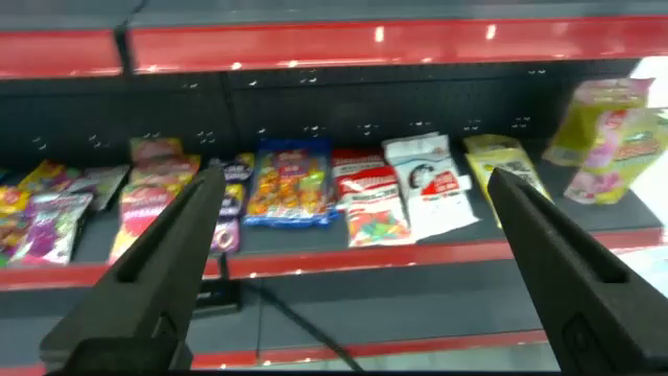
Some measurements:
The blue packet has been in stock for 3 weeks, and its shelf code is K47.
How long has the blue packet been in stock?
3 weeks
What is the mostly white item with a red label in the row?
It is a white packet with a red design on its front, probably a bag of sweets or snacks.
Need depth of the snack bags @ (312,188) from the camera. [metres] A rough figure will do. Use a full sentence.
Along the camera's viewing axis, the snack bags @ (312,188) is 0.69 metres out.
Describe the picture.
A two-fingered gripper faces a dark shelf with red edges, where a row of colourful snack or sweet packets is laid out.
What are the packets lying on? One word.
Shelf
